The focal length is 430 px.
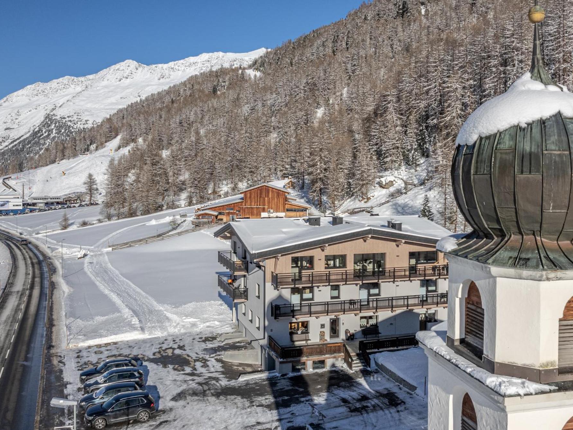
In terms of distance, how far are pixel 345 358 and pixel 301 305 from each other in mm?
4347

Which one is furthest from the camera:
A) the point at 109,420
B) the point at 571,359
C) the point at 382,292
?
the point at 382,292

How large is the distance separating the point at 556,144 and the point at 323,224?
28584mm

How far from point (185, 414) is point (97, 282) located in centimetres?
3204

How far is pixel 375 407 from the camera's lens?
21.3 meters

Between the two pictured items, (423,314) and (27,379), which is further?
(423,314)

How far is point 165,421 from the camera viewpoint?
20.5 m

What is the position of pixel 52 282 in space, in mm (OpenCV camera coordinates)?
(-26687, 7684, 49251)

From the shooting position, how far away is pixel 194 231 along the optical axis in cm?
7086

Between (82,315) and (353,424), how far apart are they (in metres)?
27.0

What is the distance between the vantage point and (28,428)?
65.3 feet

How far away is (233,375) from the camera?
25988 mm

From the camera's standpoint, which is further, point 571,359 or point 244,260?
point 244,260

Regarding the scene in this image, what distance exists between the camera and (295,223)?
118 feet

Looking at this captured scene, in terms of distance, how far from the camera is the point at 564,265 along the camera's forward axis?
630cm

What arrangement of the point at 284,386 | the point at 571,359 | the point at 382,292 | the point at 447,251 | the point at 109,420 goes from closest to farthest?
1. the point at 571,359
2. the point at 447,251
3. the point at 109,420
4. the point at 284,386
5. the point at 382,292

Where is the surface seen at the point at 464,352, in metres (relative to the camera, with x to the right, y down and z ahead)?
(3.02, 2.34, 7.45)

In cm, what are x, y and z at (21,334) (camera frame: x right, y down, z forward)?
(-2007, 905, 3262)

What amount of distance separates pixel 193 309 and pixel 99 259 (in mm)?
28660

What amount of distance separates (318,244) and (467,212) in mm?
19898

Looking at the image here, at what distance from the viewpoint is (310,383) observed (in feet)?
80.4

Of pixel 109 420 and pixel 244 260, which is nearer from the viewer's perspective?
pixel 109 420

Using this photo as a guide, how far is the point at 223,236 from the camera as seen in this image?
38.2 meters
